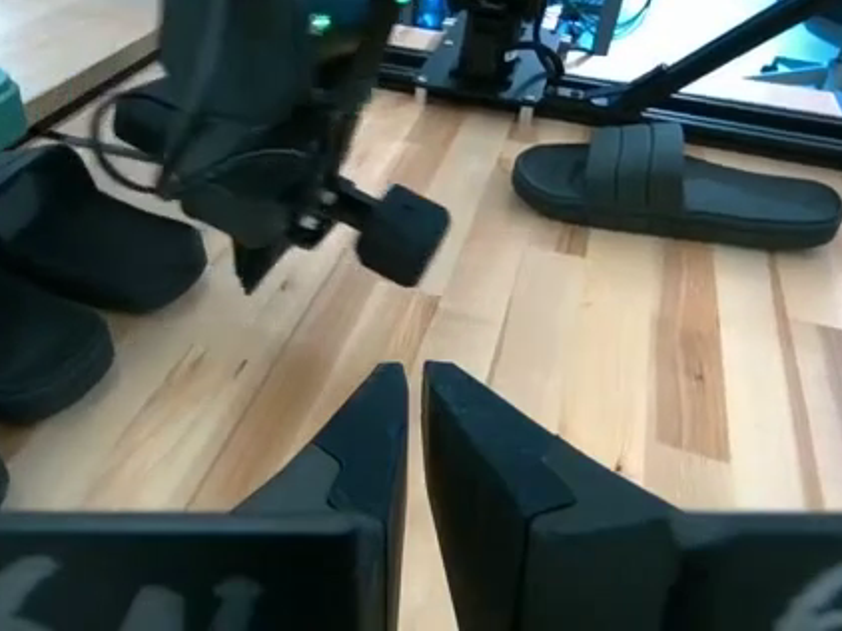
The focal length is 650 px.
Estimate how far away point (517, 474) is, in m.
0.066
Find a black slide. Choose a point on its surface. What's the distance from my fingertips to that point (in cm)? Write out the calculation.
Where the fingertips would meet: at (419, 390), depth ≈ 11.0 cm
Black slide: at (619, 182), depth ≈ 47.8 cm
Forward = object depth − fingertip depth = 47.8 − 11.0 = 36.8 cm
Right of the fingertips ≈ 18.3 cm
Down from the fingertips ≈ -8.9 cm
Straight-line distance = √(forward² + right² + down²) = √(36.8² + 18.3² + (-8.9)²) = 42.1 cm
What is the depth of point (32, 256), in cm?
41.6
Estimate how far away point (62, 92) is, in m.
0.342
